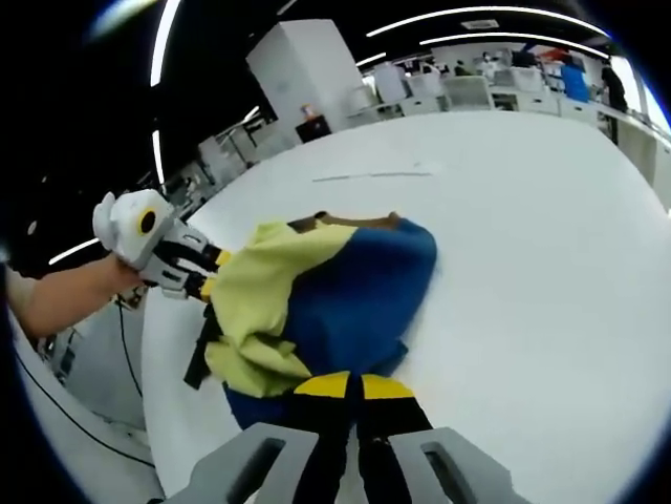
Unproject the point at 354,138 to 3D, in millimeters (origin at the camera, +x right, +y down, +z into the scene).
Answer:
(31, -481, 719)

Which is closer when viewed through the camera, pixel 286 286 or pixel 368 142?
pixel 286 286

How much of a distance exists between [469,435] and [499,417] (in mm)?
19

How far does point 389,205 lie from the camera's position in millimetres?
267

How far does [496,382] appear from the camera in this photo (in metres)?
0.093

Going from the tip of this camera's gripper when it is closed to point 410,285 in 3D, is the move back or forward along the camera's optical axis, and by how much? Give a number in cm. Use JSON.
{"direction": "forward", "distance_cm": 2.5}

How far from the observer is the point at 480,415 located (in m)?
0.084

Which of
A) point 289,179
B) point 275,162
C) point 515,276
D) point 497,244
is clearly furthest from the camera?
point 275,162

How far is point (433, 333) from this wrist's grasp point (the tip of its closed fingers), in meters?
0.048

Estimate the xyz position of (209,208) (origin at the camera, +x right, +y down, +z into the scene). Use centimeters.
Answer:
(-80.8, -35.4, 109.4)

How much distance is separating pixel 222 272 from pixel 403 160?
0.363 metres

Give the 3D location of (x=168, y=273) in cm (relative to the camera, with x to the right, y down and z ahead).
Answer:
(-18.9, 0.5, 18.0)

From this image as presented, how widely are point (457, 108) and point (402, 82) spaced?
0.628 metres

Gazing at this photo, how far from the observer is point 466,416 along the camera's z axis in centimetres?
8.8

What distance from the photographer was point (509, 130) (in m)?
0.319

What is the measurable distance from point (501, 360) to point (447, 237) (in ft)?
0.398

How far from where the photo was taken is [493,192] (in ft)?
0.672

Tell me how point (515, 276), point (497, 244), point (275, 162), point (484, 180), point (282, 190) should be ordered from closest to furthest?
1. point (515, 276)
2. point (497, 244)
3. point (484, 180)
4. point (282, 190)
5. point (275, 162)

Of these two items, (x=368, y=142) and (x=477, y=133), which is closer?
(x=477, y=133)

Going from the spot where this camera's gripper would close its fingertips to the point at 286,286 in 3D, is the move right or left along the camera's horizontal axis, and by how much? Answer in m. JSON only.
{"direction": "left", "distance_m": 0.052}

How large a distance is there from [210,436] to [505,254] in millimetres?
300

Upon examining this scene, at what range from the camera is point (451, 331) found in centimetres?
12.9

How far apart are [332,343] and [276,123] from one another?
12.322ft

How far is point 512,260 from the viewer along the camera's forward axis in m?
0.140

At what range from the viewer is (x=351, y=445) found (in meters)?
0.101

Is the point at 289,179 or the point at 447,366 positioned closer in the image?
the point at 447,366

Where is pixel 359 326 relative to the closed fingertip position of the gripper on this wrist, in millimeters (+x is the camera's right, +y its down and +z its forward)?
(-3, -18, 13)
